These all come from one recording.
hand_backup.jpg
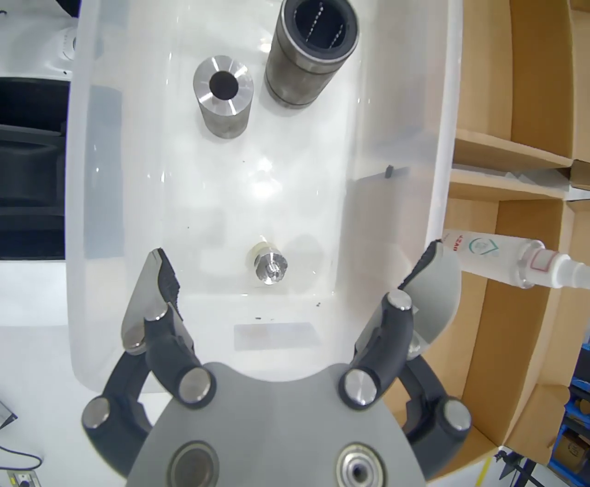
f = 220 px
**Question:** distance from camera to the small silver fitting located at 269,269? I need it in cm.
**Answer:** Approximately 17.3 cm.

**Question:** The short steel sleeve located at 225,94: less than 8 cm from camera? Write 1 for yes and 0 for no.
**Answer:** 0

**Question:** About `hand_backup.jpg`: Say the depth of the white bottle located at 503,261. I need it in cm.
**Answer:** About 16.6 cm from the camera.

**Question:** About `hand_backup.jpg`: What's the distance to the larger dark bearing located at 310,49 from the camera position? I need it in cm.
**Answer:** About 12.6 cm.

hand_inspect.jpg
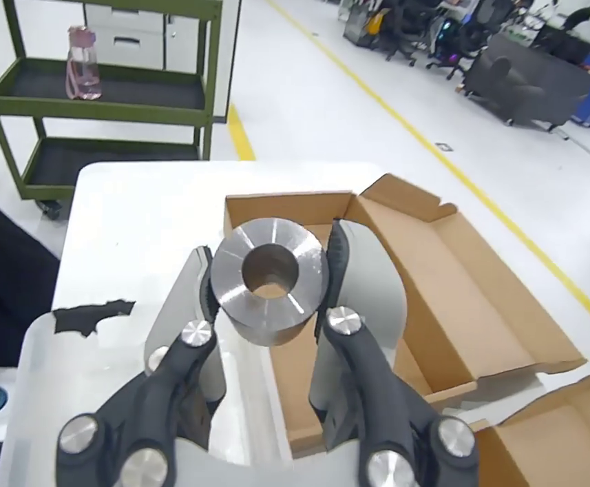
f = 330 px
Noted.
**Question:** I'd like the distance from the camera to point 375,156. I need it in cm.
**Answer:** Approximately 203.0 cm.

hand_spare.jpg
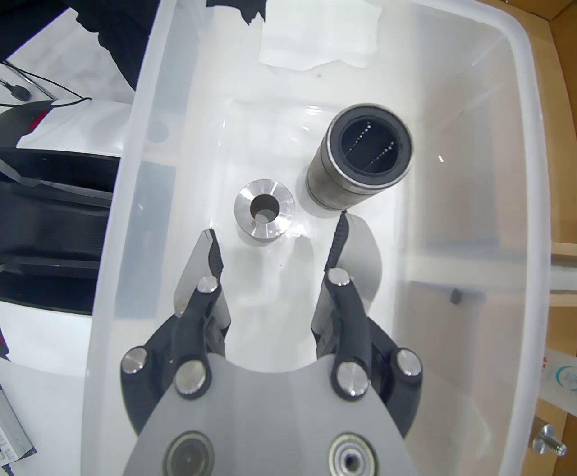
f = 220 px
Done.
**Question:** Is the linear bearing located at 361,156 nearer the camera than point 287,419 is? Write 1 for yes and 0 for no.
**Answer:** 0

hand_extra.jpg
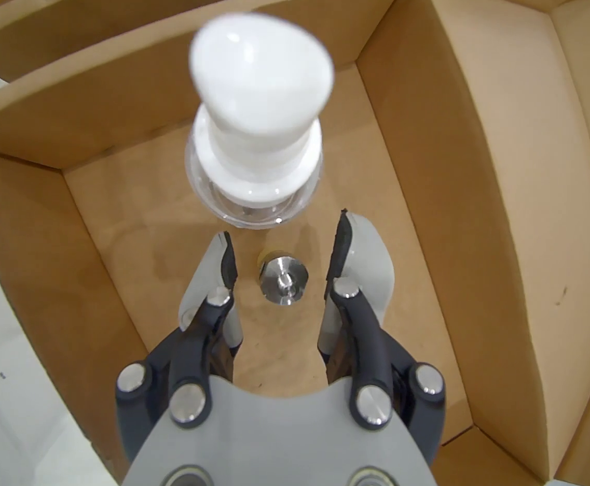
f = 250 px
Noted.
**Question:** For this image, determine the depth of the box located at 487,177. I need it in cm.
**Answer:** About 11.5 cm from the camera.

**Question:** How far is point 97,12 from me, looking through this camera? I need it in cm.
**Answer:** About 9.4 cm.

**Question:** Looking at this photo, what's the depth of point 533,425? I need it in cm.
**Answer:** That's 14.6 cm.

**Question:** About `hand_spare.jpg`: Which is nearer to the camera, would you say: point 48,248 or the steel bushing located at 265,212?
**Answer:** Should be the steel bushing located at 265,212.

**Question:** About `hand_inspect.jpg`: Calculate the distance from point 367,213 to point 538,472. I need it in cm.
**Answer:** Just about 35.4 cm.

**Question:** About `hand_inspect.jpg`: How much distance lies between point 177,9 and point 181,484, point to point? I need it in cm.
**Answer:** About 106.4 cm apart.

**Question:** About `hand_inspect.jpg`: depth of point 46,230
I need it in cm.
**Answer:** The depth is 119.1 cm.

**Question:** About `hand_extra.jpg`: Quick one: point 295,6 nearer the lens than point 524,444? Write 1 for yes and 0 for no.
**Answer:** 1

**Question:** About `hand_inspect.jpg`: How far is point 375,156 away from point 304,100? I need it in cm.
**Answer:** It comes to 76.7 cm.

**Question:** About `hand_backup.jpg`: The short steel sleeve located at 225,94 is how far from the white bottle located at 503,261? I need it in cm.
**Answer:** Looks like 24.6 cm.

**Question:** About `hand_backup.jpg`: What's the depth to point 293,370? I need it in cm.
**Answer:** 23.3 cm or so.

